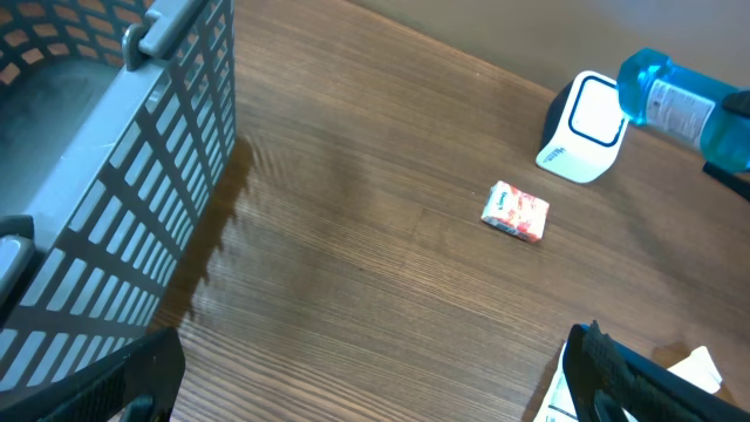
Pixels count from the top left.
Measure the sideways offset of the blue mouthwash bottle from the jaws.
0.263 m right
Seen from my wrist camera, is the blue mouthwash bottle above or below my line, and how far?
0.018 m up
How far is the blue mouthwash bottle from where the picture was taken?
roughly 0.335 m
